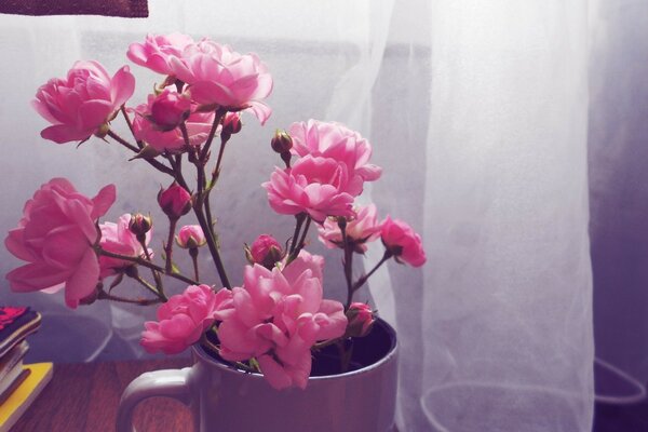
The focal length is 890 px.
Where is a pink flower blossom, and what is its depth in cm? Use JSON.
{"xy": [281, 321], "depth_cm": 33.9}
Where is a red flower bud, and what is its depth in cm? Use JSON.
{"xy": [170, 110], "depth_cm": 35.4}
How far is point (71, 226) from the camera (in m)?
0.341
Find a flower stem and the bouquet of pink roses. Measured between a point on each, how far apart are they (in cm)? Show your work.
Flower stem: pixel (145, 265), depth: about 37.8 cm
Bouquet of pink roses: pixel (180, 147), depth: about 37.5 cm
Offset across the image: about 5.2 cm
Depth offset = 37.8 - 37.5 = 0.3 cm
Distance = sqrt(offset across the image^2 + depth offset^2) = sqrt(5.2^2 + 0.3^2) = 5.2 cm
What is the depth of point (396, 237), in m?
0.415
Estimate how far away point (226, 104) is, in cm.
36.5
